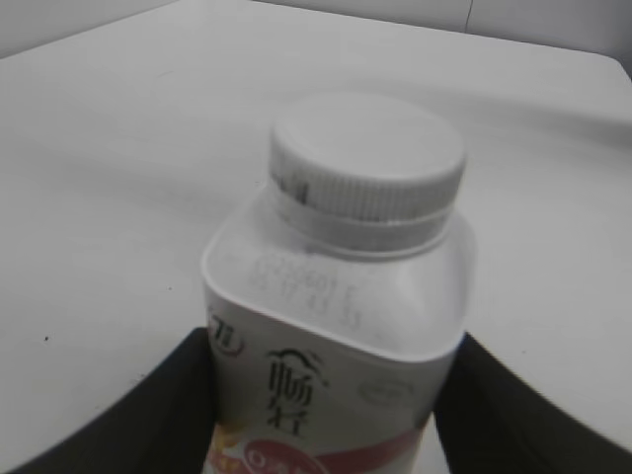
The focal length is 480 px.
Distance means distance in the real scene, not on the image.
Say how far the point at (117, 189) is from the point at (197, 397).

212 mm.

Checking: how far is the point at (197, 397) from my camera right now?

100 mm.

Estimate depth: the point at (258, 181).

302 mm.

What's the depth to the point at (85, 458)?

70 mm.

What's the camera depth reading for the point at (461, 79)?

498 mm.

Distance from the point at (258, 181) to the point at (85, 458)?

240 mm.

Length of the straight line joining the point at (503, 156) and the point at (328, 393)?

306 mm.

